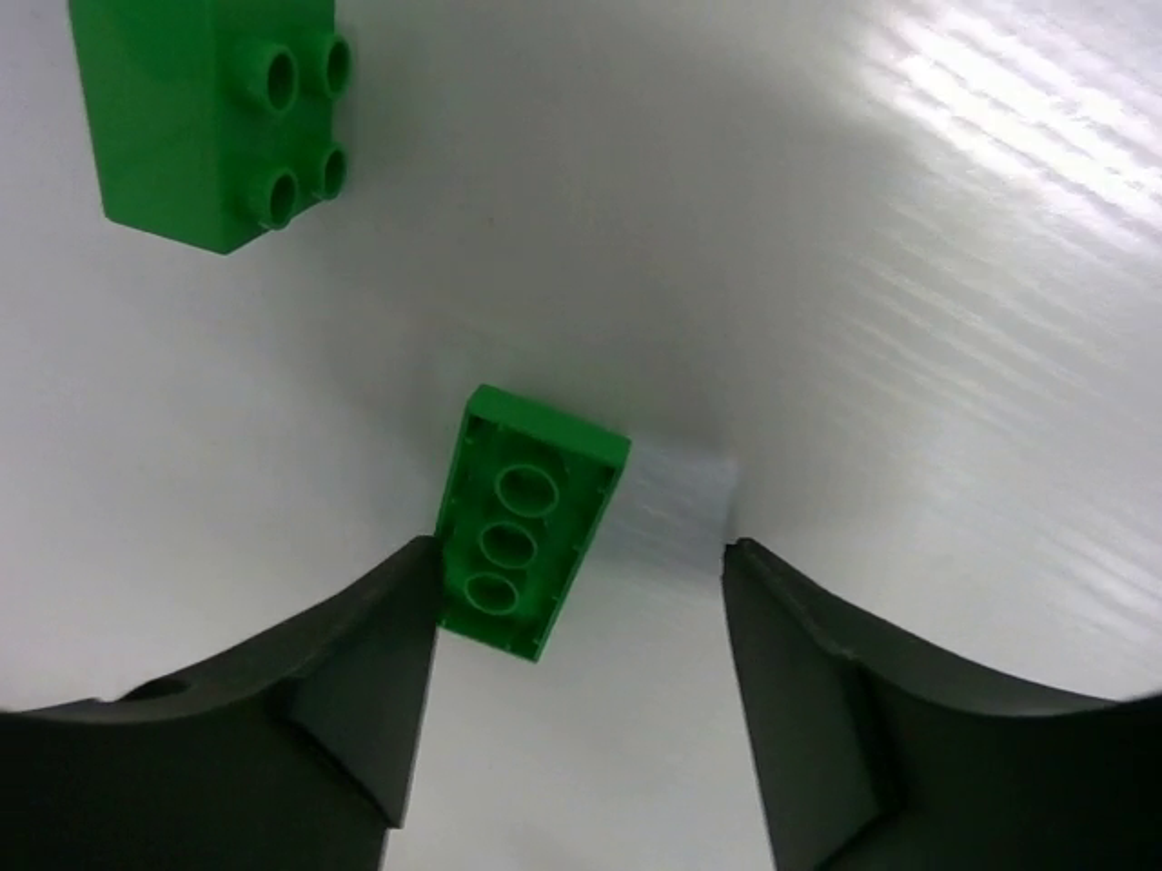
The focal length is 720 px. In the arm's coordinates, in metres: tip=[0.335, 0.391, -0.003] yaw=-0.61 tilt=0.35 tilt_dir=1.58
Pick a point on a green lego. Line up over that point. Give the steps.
Green lego: at (211, 95)
Going straight down, the gripper lands at: (581, 545)
Gap right in the picture ≈ -0.041 m
Gap up in the picture ≈ 0.087 m
Picture right, in the arm's axes = (cos(yaw), sin(yaw)) = (cos(-0.61), sin(-0.61)) = (0.820, -0.573)
Picture up, in the arm's axes = (-sin(yaw), cos(yaw)) = (0.573, 0.820)
Move = gap right * picture right + gap up * picture up = -0.041 * (0.820, -0.573) + 0.087 * (0.573, 0.820) = (0.016, 0.095) m
Goal = tip + move = (0.335, 0.391) + (0.016, 0.095) = (0.351, 0.486) m
Length of the move = sqrt(0.016^2 + 0.095^2) = 0.096 m
Lined up before moving (within 0.02 m)? 0.096 >= 0.02, so no
